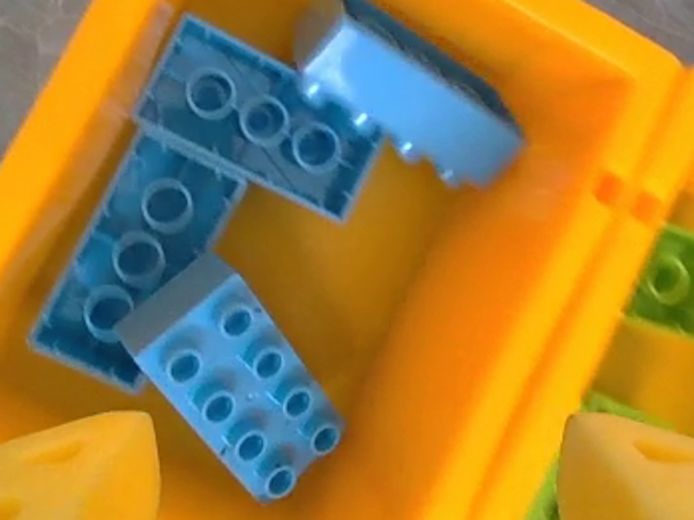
What's the light blue lego @ (204, 341)'s width? 3.1 cm
real length of the light blue lego @ (204, 341)? 6.2 cm
need distance the blue brick @ (226, 102) to the light blue lego @ (204, 341) 6.3 cm
Report the depth value at the light blue lego @ (204, 341). 19.6 cm
What distance separates the blue brick @ (226, 102) from the camera? 21.1 cm
